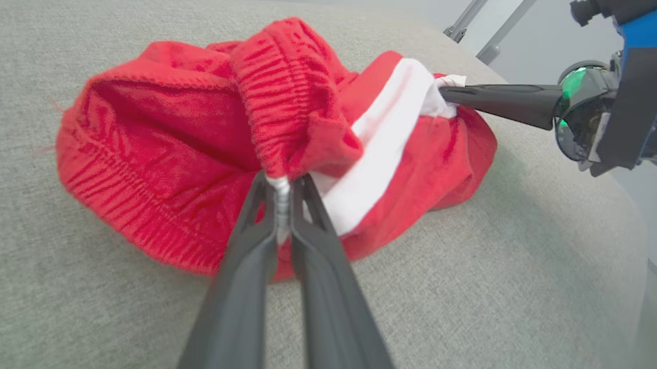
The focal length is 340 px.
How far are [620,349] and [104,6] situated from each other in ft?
1.530

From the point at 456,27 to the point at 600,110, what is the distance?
1.056m

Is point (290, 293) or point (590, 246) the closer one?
point (290, 293)

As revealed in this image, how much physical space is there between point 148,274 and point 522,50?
4.180 feet

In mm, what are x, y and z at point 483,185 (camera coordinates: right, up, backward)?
(130, -1, -305)

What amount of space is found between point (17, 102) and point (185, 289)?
131 millimetres

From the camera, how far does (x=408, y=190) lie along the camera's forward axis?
208 mm

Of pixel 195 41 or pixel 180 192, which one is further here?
pixel 195 41

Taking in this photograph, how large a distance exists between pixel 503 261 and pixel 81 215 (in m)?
0.262

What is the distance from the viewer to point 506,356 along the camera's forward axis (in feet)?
0.697

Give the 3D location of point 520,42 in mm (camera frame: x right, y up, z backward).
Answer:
(606, 451, -1105)

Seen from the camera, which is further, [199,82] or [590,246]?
[590,246]

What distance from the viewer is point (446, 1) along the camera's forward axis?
1045mm

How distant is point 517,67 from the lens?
3.737 ft

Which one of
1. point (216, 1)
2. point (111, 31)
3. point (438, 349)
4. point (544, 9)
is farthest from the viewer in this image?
point (544, 9)

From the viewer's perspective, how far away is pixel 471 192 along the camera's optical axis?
0.271 metres

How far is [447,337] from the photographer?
19.8cm

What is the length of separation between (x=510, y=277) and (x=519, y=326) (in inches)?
1.34

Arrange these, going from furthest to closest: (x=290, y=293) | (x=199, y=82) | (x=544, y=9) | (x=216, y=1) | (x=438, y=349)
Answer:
(x=544, y=9) → (x=216, y=1) → (x=438, y=349) → (x=290, y=293) → (x=199, y=82)

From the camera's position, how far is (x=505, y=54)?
3.777ft

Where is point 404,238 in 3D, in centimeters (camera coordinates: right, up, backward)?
(4.7, -3.4, -22.4)

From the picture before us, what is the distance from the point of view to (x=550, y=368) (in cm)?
22.5

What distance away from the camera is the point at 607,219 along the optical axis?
383mm
